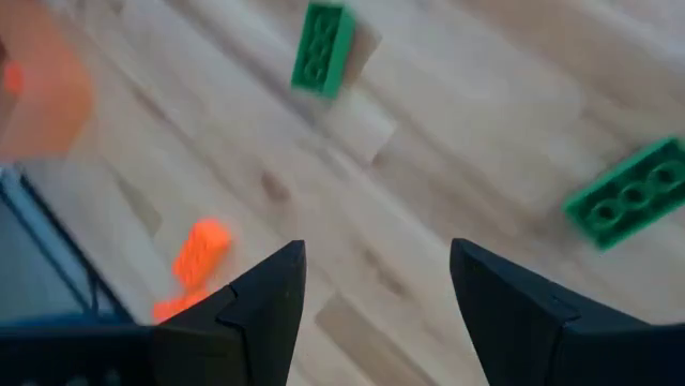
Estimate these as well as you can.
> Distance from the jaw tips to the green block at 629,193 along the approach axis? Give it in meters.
0.084 meters.
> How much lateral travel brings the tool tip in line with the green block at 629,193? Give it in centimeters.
Right 14.6 centimeters.
